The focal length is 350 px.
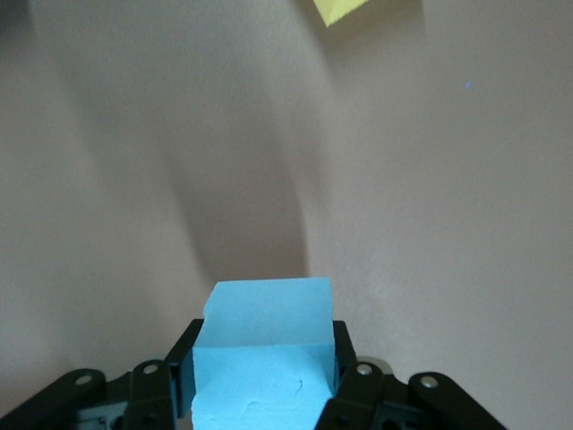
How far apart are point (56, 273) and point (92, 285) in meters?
0.026

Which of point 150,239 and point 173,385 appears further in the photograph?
point 150,239

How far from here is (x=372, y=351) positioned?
24.8 cm

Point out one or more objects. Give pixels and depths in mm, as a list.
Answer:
- light blue foam cube [267, 350]: 128 mm

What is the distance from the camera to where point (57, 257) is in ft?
0.771

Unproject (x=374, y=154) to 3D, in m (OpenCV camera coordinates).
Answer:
(0.053, -0.040, 0.217)

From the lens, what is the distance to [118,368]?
0.254 meters

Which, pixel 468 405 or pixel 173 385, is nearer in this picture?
pixel 468 405

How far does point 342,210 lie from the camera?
22.5 cm

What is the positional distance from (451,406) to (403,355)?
164 millimetres

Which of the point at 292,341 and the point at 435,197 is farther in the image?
the point at 435,197

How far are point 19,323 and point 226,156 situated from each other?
194mm

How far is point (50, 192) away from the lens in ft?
0.738

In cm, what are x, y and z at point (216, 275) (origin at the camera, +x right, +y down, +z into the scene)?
(-5.0, 3.9, 23.6)

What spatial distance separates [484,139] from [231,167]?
159 millimetres

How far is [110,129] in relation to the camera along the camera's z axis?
21.5cm

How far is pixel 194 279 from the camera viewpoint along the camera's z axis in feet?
0.778

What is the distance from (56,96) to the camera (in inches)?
8.31
